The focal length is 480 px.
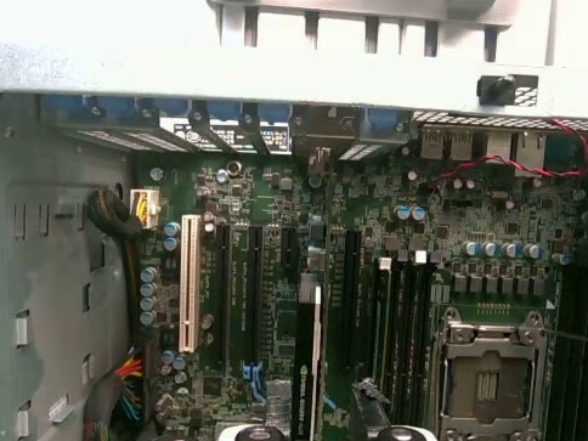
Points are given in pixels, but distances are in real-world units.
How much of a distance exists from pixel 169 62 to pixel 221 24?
0.602 ft

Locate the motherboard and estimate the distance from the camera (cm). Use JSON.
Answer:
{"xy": [399, 269], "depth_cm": 29.7}

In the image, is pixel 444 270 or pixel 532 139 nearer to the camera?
pixel 532 139

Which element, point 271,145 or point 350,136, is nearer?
point 350,136

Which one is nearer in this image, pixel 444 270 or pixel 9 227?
pixel 9 227

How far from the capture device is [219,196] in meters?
0.305

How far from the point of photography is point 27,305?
19.2 centimetres

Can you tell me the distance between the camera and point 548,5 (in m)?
0.320

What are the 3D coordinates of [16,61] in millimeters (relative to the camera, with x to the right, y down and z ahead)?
(-87, -50, 153)

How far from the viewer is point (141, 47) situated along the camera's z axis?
15.3 cm

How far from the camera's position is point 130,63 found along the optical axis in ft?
0.503

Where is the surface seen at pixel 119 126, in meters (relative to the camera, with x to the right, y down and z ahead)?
(-0.070, -0.038, 0.196)

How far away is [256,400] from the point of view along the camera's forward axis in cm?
30.6

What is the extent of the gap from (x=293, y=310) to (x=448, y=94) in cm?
19.0

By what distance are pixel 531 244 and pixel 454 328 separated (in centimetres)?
7.3

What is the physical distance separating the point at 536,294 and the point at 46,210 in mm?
284

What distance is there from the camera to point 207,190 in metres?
0.301

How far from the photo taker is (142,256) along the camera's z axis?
12.04 inches

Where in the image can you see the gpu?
(316, 371)
